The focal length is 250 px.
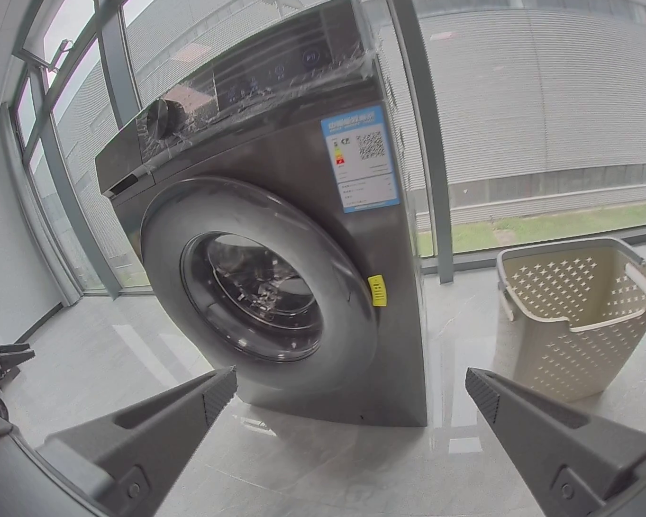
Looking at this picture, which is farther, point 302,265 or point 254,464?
point 254,464

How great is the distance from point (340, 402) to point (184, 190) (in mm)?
559

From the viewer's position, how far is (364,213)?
29.0 cm

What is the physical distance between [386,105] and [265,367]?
54.7cm

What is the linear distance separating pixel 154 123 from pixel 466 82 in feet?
3.19

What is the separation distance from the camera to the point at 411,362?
40.4cm

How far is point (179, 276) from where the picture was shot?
1.525 ft

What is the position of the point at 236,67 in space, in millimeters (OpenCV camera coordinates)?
(-105, -221, 234)

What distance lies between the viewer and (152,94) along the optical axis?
1.06m

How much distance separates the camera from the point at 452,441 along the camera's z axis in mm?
483

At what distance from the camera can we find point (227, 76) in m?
0.24

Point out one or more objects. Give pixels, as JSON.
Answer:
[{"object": "basket", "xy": [581, 319]}, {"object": "washing machine", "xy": [269, 243]}]

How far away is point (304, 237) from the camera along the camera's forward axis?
1.060 feet

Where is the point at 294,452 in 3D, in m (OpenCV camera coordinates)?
(-0.089, 0.541, 0.588)

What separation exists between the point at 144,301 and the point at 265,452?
184.4 centimetres

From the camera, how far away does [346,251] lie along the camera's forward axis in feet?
1.07

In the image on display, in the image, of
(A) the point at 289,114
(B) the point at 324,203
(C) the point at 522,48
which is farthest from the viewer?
(C) the point at 522,48

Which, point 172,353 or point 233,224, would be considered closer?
point 233,224
